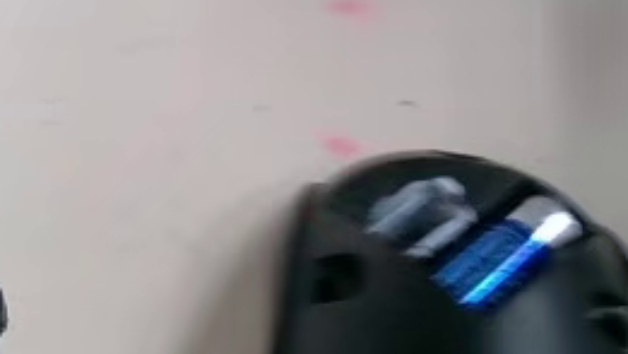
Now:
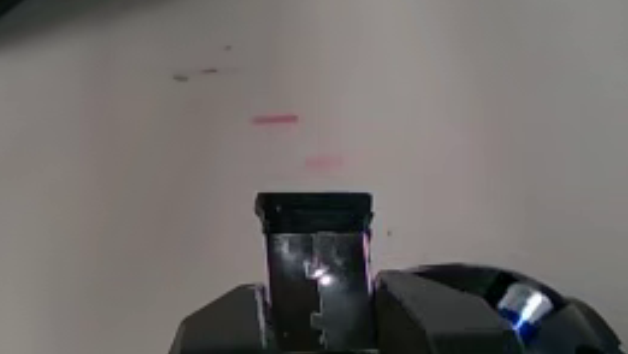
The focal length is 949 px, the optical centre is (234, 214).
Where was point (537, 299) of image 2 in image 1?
[563, 221]
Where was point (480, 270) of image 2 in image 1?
[501, 171]
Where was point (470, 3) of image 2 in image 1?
out of view
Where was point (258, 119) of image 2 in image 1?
out of view
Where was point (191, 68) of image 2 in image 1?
out of view
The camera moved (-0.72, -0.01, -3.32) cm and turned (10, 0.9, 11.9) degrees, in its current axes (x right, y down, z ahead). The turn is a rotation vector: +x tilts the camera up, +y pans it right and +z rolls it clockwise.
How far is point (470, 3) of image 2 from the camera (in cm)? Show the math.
Same point in image 1: out of view, so can't triangulate
Depth by eye ≈ 27.8 cm
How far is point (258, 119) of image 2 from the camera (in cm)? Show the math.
Same point in image 1: out of view, so can't triangulate
Depth by eye ≈ 25.8 cm
